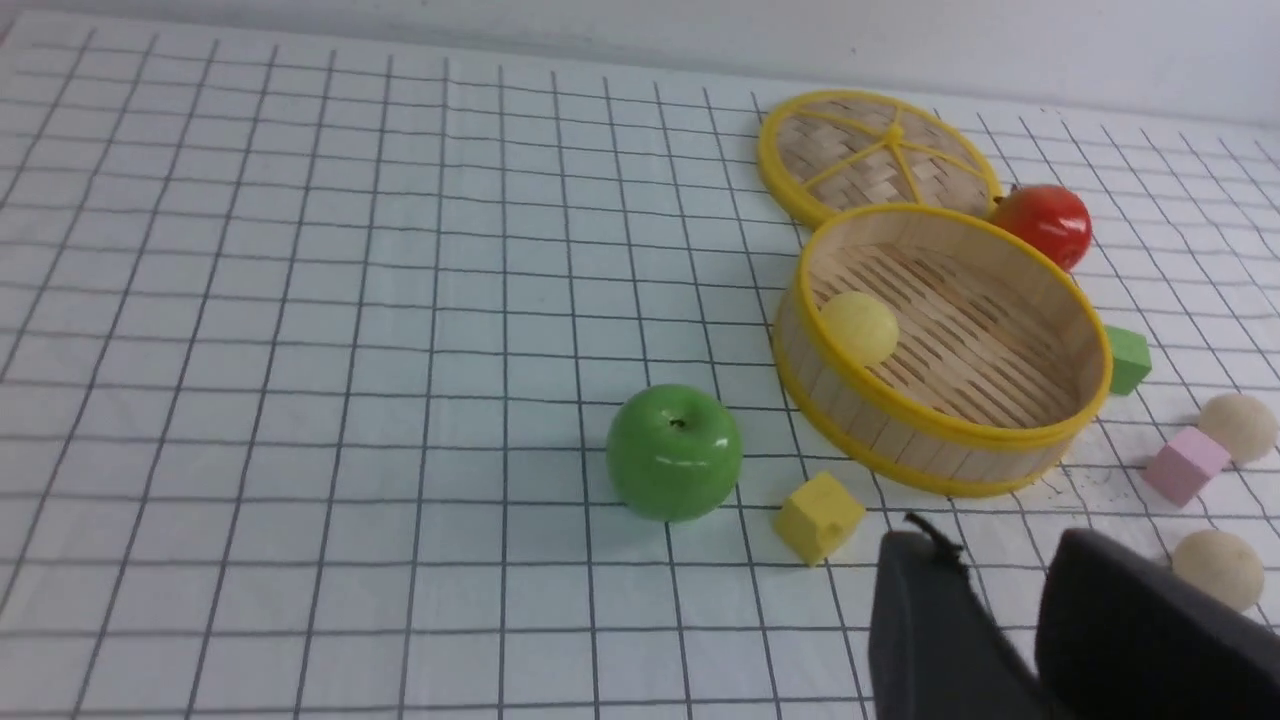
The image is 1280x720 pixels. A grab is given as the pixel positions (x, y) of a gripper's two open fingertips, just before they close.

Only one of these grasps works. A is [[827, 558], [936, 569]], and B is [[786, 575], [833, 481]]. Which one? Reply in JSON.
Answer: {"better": "B", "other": "finger_hits_object"}

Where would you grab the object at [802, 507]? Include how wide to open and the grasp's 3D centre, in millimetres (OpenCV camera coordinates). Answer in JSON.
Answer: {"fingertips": [[757, 512], [865, 526]], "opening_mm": 67, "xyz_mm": [101, 90, 547]}

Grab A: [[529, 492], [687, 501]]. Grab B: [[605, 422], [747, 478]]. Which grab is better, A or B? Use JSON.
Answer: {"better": "B", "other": "finger_hits_object"}

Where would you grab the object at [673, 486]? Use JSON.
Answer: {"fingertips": [[598, 433], [746, 481]]}

